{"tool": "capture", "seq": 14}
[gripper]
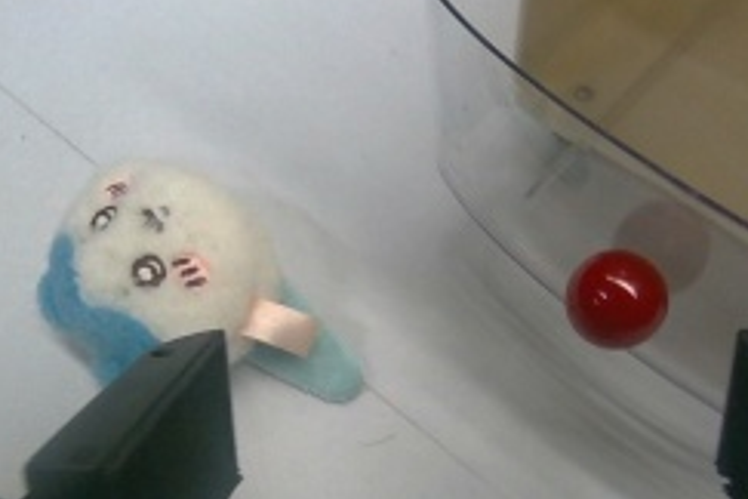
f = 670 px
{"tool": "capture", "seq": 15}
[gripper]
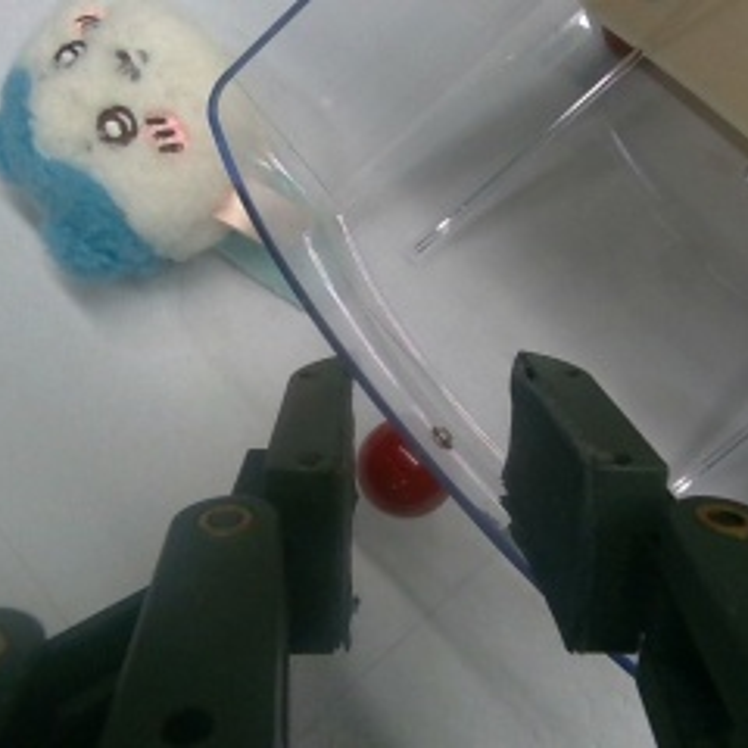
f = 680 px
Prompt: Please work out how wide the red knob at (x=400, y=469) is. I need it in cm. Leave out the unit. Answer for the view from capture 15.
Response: 1.4

